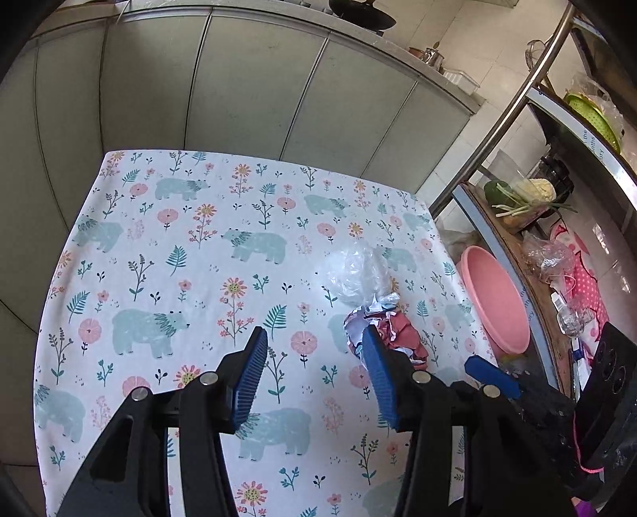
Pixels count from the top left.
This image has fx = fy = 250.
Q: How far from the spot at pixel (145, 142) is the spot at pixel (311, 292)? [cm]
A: 94.3
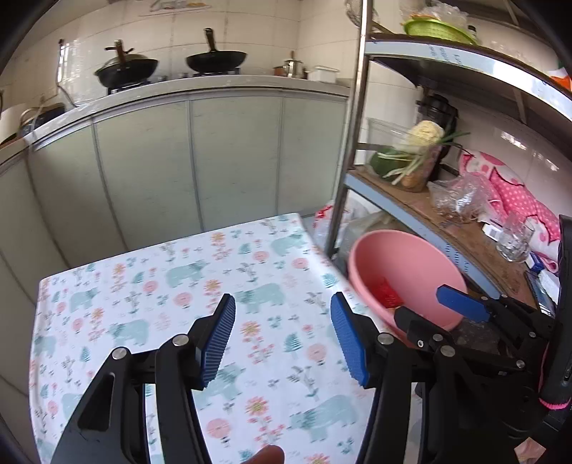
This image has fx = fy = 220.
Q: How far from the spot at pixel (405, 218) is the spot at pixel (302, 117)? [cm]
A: 72.0
